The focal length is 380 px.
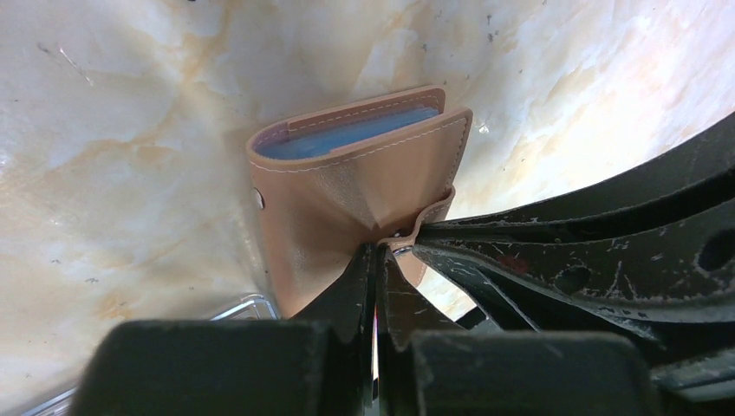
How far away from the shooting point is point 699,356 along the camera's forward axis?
0.221 feet

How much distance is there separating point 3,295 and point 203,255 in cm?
5.1

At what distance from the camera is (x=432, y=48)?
12.2cm

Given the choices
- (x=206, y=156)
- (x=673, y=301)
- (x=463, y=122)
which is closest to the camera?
(x=673, y=301)

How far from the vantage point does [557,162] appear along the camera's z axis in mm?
217

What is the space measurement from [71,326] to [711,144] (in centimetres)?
18.1

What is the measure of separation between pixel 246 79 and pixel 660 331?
4.46 inches

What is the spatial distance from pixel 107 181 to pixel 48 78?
0.091 feet

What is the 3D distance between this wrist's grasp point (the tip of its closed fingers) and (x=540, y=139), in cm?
11.1

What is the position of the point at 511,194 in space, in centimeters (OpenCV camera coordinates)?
(7.9, -0.8, 21.3)

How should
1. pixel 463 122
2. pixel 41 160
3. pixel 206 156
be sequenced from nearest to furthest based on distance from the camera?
pixel 41 160
pixel 206 156
pixel 463 122

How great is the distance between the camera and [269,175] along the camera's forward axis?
10.2cm

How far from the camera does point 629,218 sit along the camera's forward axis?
90 mm

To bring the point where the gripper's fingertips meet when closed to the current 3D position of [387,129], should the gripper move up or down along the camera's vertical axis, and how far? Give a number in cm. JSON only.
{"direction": "up", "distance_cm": 4.5}

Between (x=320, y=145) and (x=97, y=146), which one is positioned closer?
(x=97, y=146)

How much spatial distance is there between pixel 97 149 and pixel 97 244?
0.031m

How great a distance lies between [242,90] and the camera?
0.100m

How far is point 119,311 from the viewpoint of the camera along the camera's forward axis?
0.125 metres

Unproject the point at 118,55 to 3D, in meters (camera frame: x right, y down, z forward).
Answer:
(-0.056, -0.034, 0.082)

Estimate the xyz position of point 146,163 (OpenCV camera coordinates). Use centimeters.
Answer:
(-6.1, -1.2, 9.9)

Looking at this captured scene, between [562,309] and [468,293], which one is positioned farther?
[468,293]

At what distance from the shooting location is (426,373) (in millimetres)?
31

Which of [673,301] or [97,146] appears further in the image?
[97,146]

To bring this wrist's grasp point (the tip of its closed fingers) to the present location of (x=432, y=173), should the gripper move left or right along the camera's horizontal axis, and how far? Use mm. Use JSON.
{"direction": "right", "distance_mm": 21}

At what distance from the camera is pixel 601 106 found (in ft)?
0.663

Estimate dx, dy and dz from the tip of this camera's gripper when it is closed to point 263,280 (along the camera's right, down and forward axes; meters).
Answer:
(-0.045, 0.010, 0.003)

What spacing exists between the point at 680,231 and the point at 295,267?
4.23 inches
